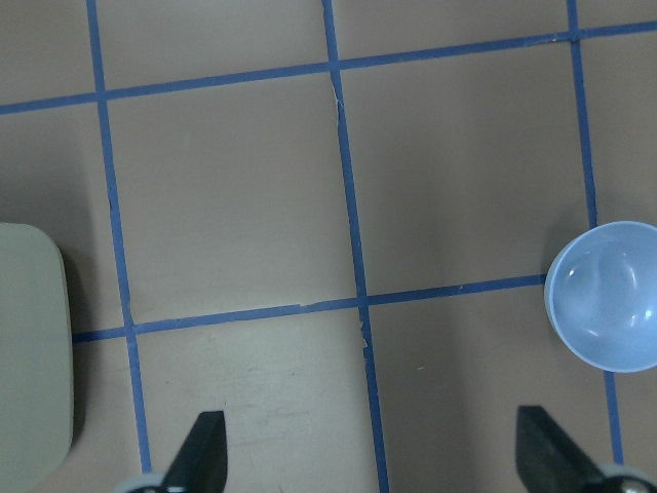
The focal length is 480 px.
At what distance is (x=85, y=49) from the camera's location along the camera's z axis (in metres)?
0.472

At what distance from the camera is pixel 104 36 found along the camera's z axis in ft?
1.544

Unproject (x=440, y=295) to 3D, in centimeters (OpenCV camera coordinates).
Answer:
(10.4, 5.0, 48.3)

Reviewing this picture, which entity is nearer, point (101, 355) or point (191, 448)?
point (191, 448)

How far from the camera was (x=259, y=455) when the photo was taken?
493 mm

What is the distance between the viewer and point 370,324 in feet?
1.592

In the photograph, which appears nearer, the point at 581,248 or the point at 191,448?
the point at 191,448

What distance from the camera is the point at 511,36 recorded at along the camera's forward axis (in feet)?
1.528

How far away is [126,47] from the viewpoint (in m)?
0.471

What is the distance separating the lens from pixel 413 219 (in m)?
0.479

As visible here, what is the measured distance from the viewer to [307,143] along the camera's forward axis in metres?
0.476

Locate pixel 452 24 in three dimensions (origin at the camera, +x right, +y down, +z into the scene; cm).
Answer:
(11.2, -21.5, 46.6)

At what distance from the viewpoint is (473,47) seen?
0.466 meters

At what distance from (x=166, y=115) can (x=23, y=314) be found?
0.236 meters

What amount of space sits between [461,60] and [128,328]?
16.78 inches

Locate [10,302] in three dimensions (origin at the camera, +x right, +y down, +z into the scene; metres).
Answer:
(-0.311, 0.055, 0.456)

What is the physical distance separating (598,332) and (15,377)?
56.6 centimetres

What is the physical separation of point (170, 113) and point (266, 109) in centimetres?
9.5

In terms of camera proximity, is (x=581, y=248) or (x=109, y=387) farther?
(x=109, y=387)

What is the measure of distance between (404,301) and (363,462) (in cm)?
17.1

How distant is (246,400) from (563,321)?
32.5 cm
